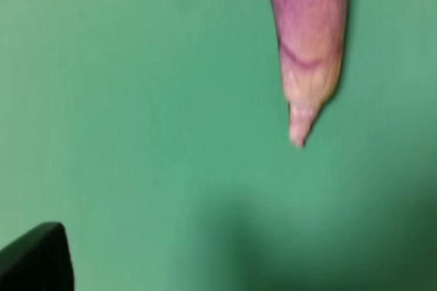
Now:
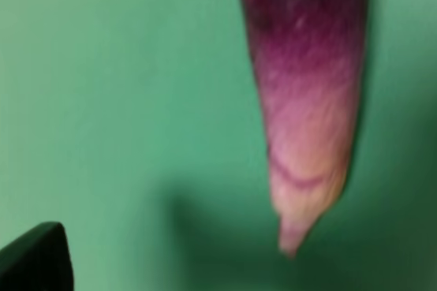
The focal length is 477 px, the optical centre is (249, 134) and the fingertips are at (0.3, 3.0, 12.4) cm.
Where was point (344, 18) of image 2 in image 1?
out of view
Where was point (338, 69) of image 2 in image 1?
out of view
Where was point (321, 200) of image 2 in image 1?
[322, 83]
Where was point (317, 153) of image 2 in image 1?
[317, 36]
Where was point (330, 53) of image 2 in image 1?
out of view
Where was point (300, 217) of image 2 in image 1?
[305, 99]
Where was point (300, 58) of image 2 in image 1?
out of view
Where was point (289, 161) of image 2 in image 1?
[295, 45]
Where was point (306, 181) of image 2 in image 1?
[309, 63]
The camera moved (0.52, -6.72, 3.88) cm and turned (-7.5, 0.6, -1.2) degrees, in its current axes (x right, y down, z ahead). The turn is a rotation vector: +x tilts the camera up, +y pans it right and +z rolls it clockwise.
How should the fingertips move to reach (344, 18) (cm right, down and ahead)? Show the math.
In image 1: out of view, so can't triangulate
Depth ≈ 12.5 cm
Right of the camera = (x − centre x) × depth / focal length = (344 − 249) × 12.5 / 477 = 2.5 cm
Down from the camera = (y − centre y) × depth / focal length = (18 − 134) × 12.5 / 477 = -3.0 cm
From the fingertips = (right, down, depth) − fingertips = (2.5, -3.0, 12.5) − (0.3, 3.0, 12.4) = (2.2, -6.0, 0.1) cm
Between the fingers? no
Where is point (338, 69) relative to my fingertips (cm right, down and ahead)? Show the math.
In image 1: out of view, so can't triangulate
Depth ≈ 12.9 cm
Right of the camera = (x − centre x) × depth / focal length = (338 − 249) × 12.9 / 477 = 2.4 cm
Down from the camera = (y − centre y) × depth / focal length = (69 − 134) × 12.9 / 477 = -1.8 cm
From the fingertips = (right, down, depth) − fingertips = (2.4, -1.8, 12.9) − (0.3, 3.0, 12.4) = (2.1, -4.8, 0.5) cm
Between the fingers? no
